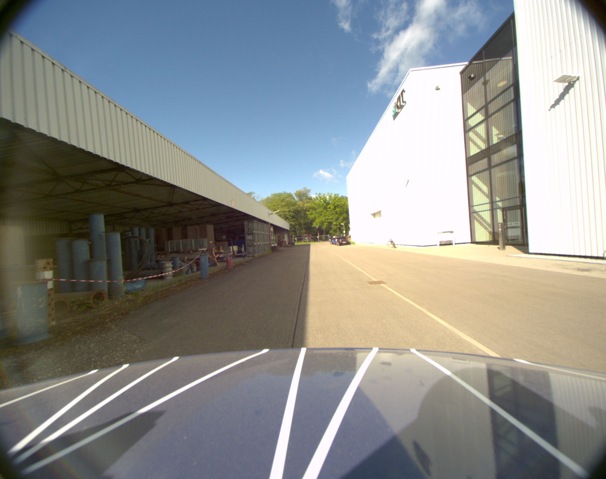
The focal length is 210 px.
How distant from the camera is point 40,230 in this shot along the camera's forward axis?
15.5 meters

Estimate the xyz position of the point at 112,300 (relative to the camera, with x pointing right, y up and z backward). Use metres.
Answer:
(-5.37, -1.63, -5.95)

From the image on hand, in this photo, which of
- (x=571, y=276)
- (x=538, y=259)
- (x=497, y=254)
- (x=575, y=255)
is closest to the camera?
(x=571, y=276)

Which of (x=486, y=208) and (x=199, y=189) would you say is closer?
(x=199, y=189)

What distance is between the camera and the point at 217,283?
879 cm

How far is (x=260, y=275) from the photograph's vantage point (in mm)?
10181

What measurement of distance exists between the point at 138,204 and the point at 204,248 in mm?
7810

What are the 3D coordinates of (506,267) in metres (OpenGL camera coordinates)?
(7.48, -0.95, -7.87)

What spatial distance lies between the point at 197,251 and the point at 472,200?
67.4 feet

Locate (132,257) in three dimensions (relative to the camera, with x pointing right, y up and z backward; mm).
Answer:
(-8130, -753, -10082)

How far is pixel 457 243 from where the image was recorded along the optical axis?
17138 mm

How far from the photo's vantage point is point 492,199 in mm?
16978

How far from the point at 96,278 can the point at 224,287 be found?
3.44m

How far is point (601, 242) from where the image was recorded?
6.58 meters

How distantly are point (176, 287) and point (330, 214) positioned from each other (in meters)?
57.2

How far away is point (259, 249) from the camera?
22.7 metres

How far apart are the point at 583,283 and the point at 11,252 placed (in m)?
20.2

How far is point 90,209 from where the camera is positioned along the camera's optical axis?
15218 mm

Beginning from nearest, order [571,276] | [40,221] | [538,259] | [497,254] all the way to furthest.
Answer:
1. [571,276]
2. [538,259]
3. [497,254]
4. [40,221]

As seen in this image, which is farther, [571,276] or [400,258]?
[400,258]

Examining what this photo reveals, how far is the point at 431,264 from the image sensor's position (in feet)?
33.3

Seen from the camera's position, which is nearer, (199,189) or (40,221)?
(199,189)

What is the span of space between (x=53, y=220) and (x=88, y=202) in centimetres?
621
